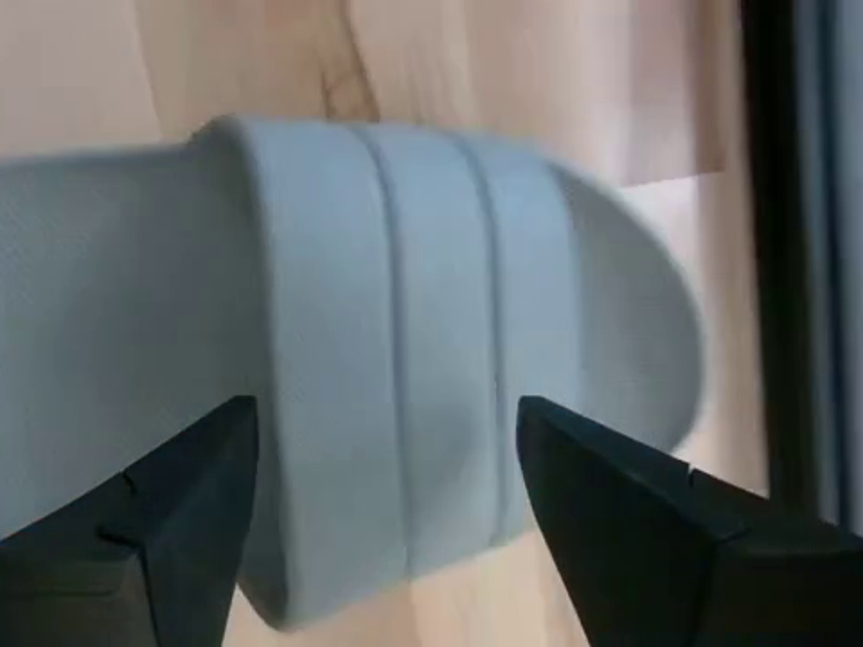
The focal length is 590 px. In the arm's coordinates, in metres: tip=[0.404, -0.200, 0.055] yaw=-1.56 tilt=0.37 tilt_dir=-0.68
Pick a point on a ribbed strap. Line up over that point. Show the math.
Ribbed strap: pixel (387, 360)
Going straight down, the gripper lands at: (402, 418)
Offset right in the image ≈ -0.003 m
Offset up in the image ≈ 0.011 m
Image right, in the arm's axes = (cos(yaw), sin(yaw)) = (cos(-1.56), sin(-1.56)) = (0.011, -1.000)
Image up, in the arm's axes = (-sin(yaw), cos(yaw)) = (1.000, 0.011)
Move = offset right · image right + offset up · image up = -0.003 · (0.011, -1.000) + 0.011 · (1.000, 0.011) = (0.011, 0.003) m
Target = tip + move = (0.404, -0.200) + (0.011, 0.003) = (0.415, -0.197) m
Length of the move = √(0.011² + 0.003²) = 0.011 m
Lined up before moving (within 0.02 m)? 0.011 < 0.02, so yes
